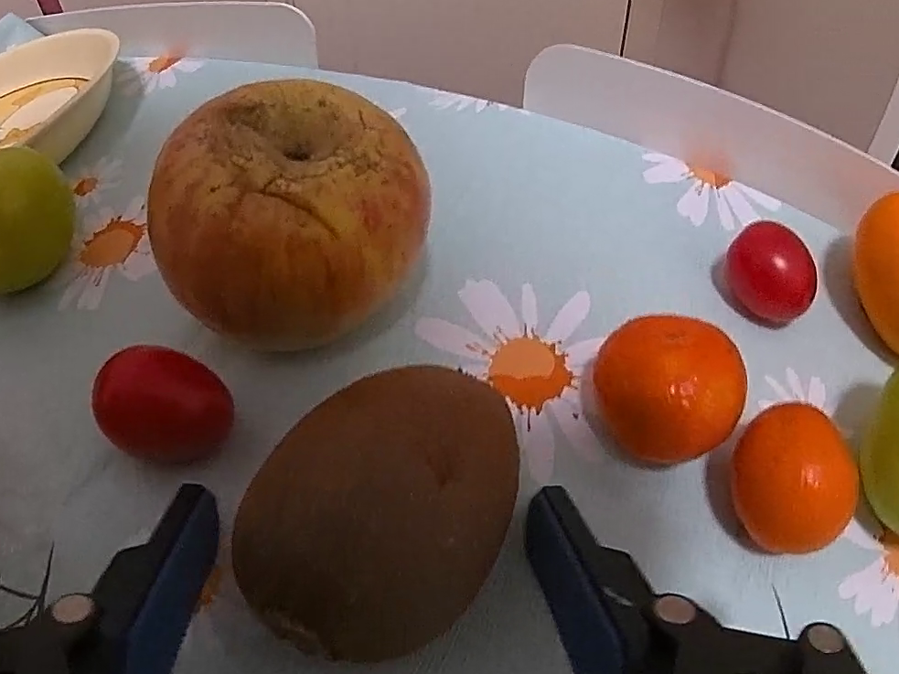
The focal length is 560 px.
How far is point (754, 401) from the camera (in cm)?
13.2
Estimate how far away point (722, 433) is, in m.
0.106
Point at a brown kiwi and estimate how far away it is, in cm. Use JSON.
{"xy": [374, 520], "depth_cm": 8.8}
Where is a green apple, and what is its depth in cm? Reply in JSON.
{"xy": [3, 219], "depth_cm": 15.0}
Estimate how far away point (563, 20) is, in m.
0.890
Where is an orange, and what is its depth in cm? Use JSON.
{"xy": [668, 379], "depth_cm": 10.8}
